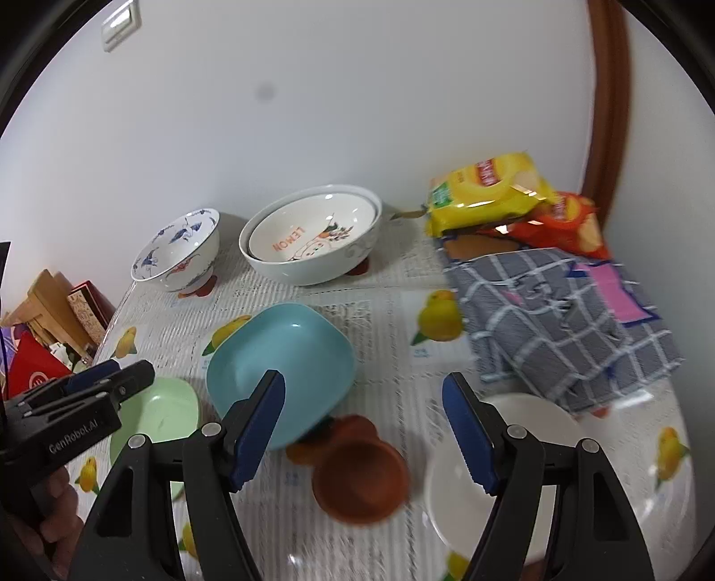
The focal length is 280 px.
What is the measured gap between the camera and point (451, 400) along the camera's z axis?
3.90 inches

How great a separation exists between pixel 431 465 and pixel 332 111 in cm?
43.4

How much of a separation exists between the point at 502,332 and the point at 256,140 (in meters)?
0.422

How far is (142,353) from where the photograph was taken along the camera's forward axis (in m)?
0.314

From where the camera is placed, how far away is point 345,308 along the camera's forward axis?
314 mm

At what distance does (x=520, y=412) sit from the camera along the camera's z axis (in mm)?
162

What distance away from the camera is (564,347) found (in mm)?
207

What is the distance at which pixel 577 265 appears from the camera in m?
0.247

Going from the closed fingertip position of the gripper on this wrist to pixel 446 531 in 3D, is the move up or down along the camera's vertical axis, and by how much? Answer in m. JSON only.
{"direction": "down", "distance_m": 0.099}

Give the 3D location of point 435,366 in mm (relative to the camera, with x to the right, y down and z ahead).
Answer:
(69, 59, 254)

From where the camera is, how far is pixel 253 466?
0.070 metres

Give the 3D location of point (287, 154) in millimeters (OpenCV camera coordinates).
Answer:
(-120, -235, 375)

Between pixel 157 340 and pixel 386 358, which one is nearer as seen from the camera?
pixel 386 358

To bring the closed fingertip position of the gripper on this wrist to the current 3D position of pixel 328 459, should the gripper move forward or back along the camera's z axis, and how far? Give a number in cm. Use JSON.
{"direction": "forward", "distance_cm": 5.5}

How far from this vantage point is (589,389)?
18.5cm

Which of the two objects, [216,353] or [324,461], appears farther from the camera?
[216,353]

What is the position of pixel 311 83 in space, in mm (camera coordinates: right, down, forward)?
(-75, -316, 295)

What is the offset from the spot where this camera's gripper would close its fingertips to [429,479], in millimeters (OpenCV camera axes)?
(39, 70, 11)

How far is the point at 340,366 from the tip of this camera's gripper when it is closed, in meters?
0.125

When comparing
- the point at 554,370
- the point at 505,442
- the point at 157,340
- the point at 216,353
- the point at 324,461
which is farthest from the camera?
the point at 157,340

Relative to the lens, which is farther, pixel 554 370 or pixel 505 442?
pixel 554 370

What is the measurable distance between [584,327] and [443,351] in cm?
15.9

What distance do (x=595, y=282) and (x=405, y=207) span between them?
320 millimetres

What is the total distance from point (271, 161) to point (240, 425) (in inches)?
16.52

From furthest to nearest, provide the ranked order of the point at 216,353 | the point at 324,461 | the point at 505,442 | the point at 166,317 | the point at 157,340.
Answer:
the point at 166,317 > the point at 157,340 > the point at 216,353 > the point at 324,461 > the point at 505,442

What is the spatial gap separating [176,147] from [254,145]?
0.151 m

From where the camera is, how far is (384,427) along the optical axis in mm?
222
